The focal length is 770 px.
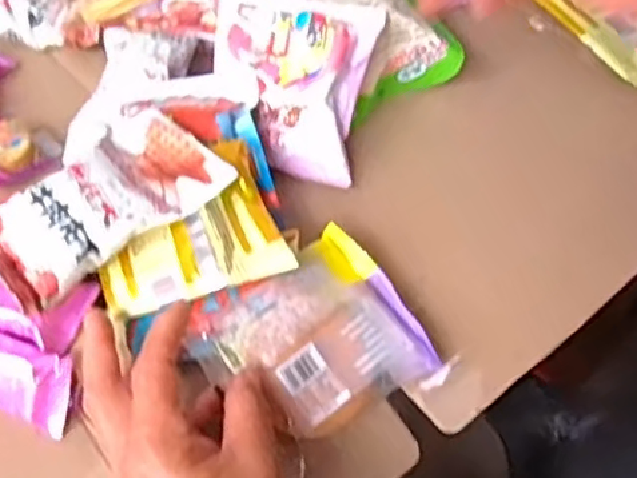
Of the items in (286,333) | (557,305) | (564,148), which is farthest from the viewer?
(564,148)

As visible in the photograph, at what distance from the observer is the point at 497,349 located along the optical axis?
450 millimetres

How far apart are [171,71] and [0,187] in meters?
0.14

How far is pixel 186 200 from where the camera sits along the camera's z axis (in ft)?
1.41

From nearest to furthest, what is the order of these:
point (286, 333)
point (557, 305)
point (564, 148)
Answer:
point (286, 333)
point (557, 305)
point (564, 148)

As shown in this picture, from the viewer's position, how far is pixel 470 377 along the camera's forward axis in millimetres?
439

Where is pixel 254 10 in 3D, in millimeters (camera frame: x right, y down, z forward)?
(-43, -154, 519)

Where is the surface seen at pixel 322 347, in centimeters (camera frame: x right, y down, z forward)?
(0.2, 5.7, 40.3)

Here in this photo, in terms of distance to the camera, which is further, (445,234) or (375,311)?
(445,234)

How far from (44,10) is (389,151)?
28.6 centimetres

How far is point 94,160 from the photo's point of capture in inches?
16.73

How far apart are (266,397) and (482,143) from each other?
0.27m

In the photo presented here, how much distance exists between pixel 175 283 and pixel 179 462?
11.9cm

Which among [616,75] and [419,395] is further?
[616,75]

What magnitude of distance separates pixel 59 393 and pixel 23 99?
266 mm

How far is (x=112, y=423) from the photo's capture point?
34.9 centimetres

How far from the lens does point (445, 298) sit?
46.4 centimetres

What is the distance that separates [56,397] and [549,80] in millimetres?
403

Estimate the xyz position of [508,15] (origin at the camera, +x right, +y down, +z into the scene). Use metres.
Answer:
(0.142, -0.168, 0.584)

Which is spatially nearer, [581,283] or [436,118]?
[581,283]

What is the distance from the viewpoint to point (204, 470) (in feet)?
1.05

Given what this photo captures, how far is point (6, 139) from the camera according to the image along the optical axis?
1.645ft

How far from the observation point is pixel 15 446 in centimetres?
40.9
